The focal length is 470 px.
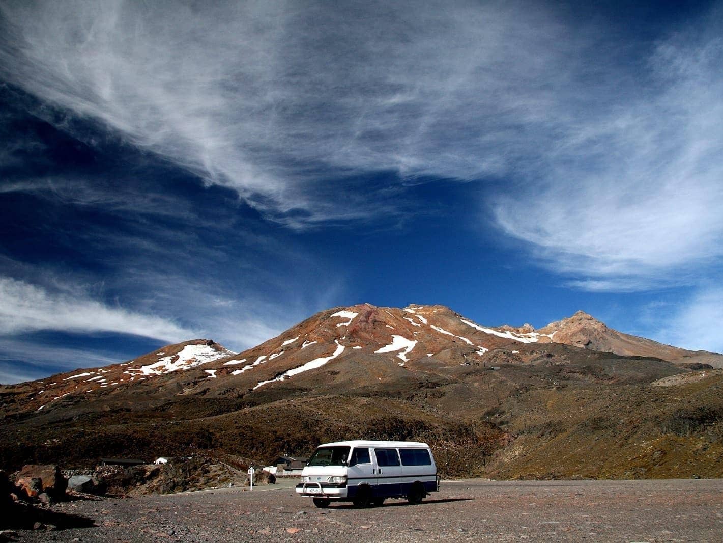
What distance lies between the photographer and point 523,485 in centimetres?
2778

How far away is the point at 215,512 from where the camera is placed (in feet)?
49.7

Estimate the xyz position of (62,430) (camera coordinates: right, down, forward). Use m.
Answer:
(-31.67, 16.89, 48.49)

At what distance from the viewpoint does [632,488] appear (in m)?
21.9

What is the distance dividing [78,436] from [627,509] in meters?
46.7

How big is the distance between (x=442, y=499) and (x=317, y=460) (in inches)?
228

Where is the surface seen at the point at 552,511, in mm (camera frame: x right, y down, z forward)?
(5614, 7071, 13831)

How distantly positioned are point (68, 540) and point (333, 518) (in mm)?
6591

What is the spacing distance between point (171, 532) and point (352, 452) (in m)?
7.23

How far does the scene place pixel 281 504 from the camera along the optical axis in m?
18.3

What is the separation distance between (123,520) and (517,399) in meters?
66.8

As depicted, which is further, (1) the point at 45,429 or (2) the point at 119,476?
(1) the point at 45,429

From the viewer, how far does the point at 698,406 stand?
113 ft

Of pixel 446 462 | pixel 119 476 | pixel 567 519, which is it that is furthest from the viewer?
pixel 446 462

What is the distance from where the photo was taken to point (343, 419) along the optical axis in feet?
202

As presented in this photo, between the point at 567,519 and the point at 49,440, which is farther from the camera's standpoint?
the point at 49,440

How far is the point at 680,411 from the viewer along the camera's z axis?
35204 millimetres

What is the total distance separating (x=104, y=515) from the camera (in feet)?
48.4

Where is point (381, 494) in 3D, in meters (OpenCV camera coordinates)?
(0.72, 8.03, 16.72)

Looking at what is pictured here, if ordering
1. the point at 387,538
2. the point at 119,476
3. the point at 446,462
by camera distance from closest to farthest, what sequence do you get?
the point at 387,538
the point at 119,476
the point at 446,462

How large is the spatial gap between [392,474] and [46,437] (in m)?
42.7

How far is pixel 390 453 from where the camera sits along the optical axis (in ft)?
57.6

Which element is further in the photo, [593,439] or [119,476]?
[593,439]
